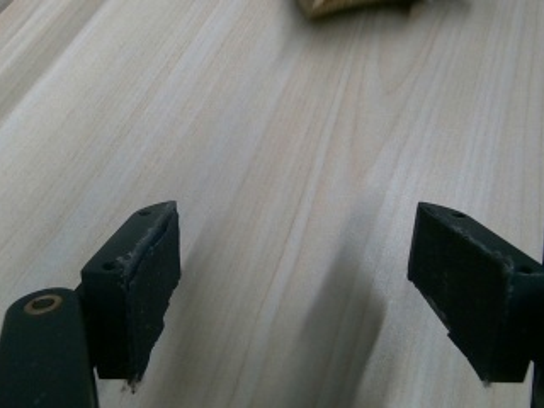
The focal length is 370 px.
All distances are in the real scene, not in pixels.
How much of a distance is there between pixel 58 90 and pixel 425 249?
0.439 ft

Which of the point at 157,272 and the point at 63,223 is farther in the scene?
the point at 63,223

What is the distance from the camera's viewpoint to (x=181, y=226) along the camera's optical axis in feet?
0.394

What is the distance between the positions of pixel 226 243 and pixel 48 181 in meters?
0.063

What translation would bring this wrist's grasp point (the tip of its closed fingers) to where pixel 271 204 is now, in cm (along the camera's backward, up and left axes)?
(-1.3, 0.7, 0.7)

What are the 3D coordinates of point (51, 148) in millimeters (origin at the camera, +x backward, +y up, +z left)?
(-124, 19, 76)

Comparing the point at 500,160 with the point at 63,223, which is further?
the point at 500,160

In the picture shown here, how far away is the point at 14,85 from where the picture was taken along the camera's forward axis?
0.431ft

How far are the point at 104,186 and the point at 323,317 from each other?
0.083 metres

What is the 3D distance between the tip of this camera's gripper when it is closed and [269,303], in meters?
0.025

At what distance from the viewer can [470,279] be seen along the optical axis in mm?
77

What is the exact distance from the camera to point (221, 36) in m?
0.150

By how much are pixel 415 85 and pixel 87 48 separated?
0.131 metres

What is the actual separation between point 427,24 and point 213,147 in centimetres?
11.4

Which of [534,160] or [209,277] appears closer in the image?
[209,277]

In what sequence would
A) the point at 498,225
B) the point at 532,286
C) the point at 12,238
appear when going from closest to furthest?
1. the point at 532,286
2. the point at 12,238
3. the point at 498,225

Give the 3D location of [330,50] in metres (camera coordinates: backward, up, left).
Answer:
(-0.154, 0.064, -0.024)

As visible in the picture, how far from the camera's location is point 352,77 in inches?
5.91

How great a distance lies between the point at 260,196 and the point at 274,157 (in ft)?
0.053

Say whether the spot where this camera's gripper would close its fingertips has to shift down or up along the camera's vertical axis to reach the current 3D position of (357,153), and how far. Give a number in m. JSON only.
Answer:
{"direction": "up", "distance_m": 0.026}

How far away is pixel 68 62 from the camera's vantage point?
0.137m

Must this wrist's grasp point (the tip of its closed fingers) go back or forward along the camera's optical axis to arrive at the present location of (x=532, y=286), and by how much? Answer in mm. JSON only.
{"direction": "back", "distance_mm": 47}

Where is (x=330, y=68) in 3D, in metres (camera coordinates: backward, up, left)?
(-0.150, 0.055, -0.024)

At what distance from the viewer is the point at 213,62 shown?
145 millimetres

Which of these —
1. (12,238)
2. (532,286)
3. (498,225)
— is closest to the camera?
(532,286)

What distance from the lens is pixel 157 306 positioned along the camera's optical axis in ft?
0.257

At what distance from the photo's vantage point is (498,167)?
14.3 cm
